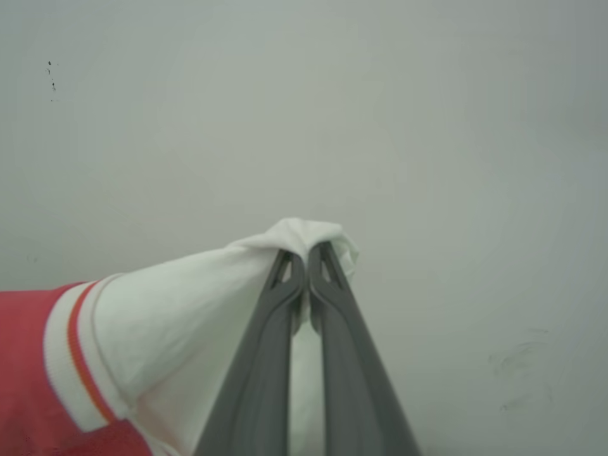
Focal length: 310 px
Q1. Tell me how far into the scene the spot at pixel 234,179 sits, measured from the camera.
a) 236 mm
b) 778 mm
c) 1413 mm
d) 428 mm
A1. d)

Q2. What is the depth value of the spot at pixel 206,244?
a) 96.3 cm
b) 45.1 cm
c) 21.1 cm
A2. b)

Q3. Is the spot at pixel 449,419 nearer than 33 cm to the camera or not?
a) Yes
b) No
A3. b)

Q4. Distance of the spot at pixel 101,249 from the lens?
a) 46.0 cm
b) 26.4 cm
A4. a)

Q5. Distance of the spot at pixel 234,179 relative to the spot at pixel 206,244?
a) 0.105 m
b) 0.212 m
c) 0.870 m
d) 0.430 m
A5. a)

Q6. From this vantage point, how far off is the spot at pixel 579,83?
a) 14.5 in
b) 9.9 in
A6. a)

